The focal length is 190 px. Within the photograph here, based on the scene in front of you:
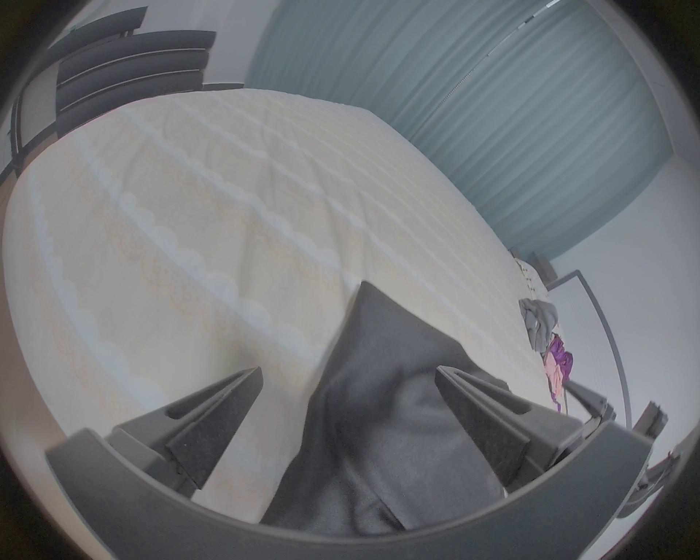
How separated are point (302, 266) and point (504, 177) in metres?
1.724

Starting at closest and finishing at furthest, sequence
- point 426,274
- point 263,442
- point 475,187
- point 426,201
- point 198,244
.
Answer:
point 263,442, point 198,244, point 426,274, point 426,201, point 475,187

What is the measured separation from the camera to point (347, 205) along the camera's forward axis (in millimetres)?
229

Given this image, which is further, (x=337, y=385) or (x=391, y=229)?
(x=391, y=229)

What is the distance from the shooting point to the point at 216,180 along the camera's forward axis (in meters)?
0.143

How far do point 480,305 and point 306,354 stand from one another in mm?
352

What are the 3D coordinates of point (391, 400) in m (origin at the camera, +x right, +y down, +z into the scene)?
(0.030, 0.085, 0.119)

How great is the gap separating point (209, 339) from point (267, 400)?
4.9 cm

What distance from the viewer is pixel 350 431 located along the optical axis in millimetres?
98

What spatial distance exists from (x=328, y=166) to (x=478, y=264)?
0.426 meters

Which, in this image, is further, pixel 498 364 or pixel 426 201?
pixel 426 201

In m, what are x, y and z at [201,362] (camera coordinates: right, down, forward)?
(-0.083, 0.046, 0.084)

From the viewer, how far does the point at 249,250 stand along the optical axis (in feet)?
0.436

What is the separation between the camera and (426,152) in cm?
120.7

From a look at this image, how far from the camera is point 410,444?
0.109 meters

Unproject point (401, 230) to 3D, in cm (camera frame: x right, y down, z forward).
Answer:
(7.9, -7.7, 27.8)

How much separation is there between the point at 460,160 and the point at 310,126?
1.372m

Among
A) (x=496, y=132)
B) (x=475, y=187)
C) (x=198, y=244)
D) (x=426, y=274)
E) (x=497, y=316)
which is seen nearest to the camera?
(x=198, y=244)

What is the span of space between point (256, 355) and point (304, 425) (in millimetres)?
52

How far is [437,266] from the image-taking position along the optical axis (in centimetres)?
28.9

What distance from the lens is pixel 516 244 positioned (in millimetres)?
1389

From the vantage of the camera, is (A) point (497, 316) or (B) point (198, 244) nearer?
(B) point (198, 244)

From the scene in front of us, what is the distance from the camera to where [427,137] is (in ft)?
3.699
